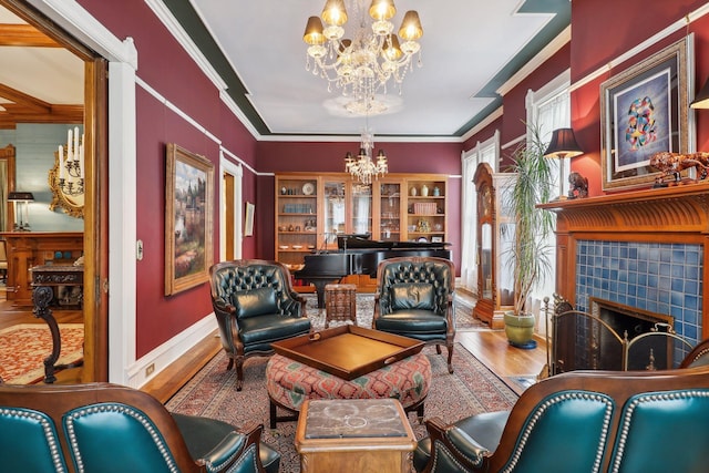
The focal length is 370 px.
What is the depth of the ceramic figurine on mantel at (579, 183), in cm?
292.4
